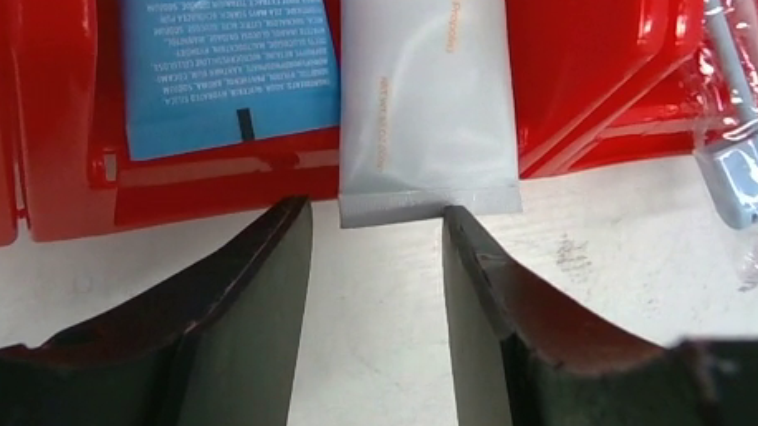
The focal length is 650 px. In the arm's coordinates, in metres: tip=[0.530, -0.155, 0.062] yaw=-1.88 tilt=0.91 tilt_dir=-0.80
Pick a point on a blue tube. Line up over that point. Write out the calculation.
Blue tube: at (227, 43)
Where the gripper would land: (373, 216)
Offset right in the image ≈ -0.033 m
Offset up in the image ≈ 0.039 m
Image right, in the arm's axes = (cos(yaw), sin(yaw)) = (cos(-1.88), sin(-1.88)) = (-0.304, -0.953)
Image up, in the arm's axes = (-sin(yaw), cos(yaw)) = (0.953, -0.304)
Move = offset right × image right + offset up × image up = -0.033 × (-0.304, -0.953) + 0.039 × (0.953, -0.304) = (0.047, 0.020) m
New position = tip + move = (0.530, -0.155) + (0.047, 0.020) = (0.577, -0.135) m
Length of the move = √(0.047² + 0.020²) = 0.051 m
Lined up to begin with (within 0.02 m)? 0.051 ≥ 0.02, so no
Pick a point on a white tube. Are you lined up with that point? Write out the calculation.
White tube: at (426, 130)
Where the gripper would land: (373, 216)
Offset right in the image ≈ 0.007 m
Offset up in the image ≈ 0.020 m
Image right, in the arm's axes = (cos(yaw), sin(yaw)) = (cos(-1.88), sin(-1.88)) = (-0.304, -0.953)
Image up, in the arm's axes = (-sin(yaw), cos(yaw)) = (0.953, -0.304)
Move = offset right × image right + offset up × image up = 0.007 × (-0.304, -0.953) + 0.020 × (0.953, -0.304) = (0.017, -0.013) m
New position = tip + move = (0.530, -0.155) + (0.017, -0.013) = (0.547, -0.168) m
Length of the move = √(0.017² + (-0.013)²) = 0.021 m
Lined up (within 0.02 m)? 0.021 ≥ 0.02, so no
